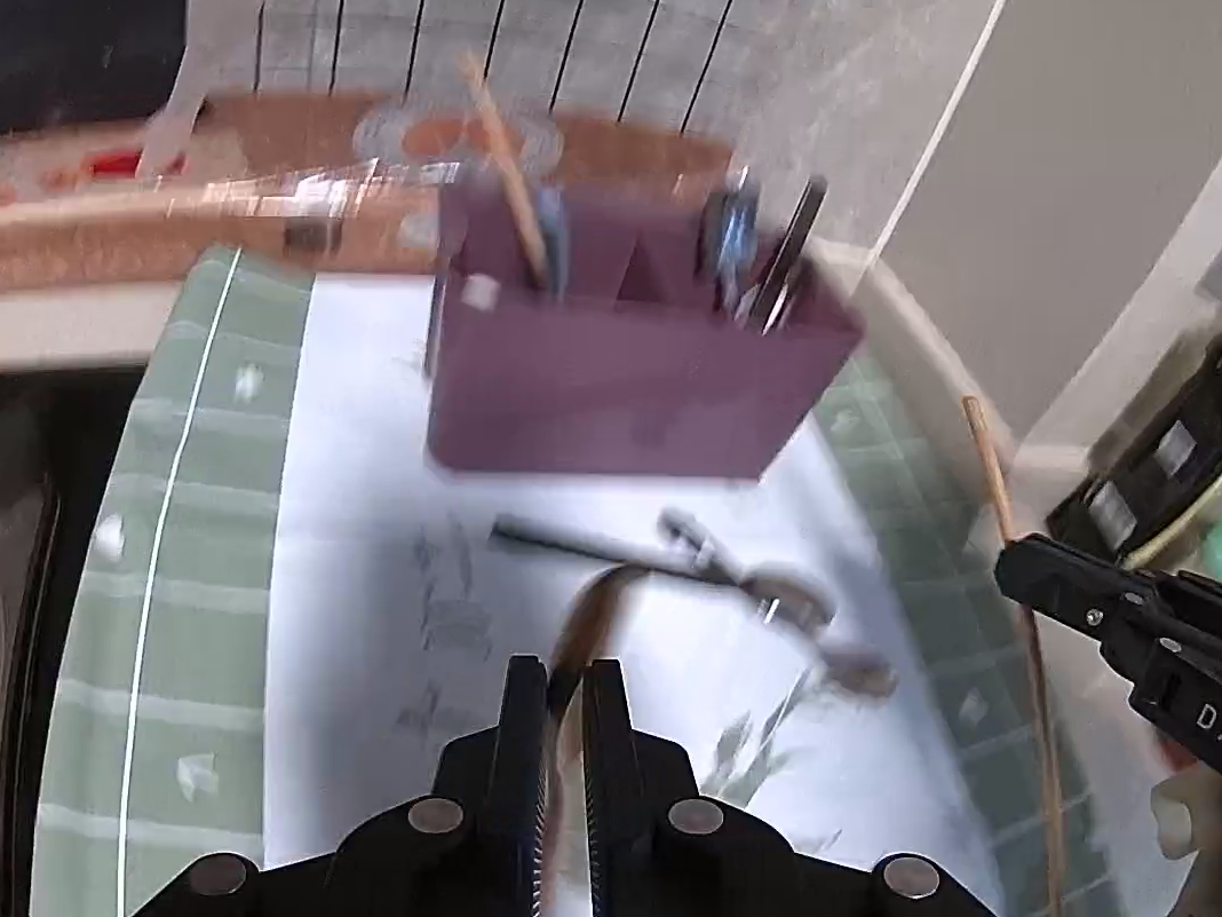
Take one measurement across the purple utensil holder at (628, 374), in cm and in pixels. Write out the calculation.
True size: about 13.2 cm
Edges: (632, 474), (656, 201)
Apparent size = sqrt((656 - 632)^2 + (474 - 201)^2) = 274 px
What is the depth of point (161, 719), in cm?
21.0
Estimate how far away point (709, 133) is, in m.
0.378
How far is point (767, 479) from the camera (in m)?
0.369
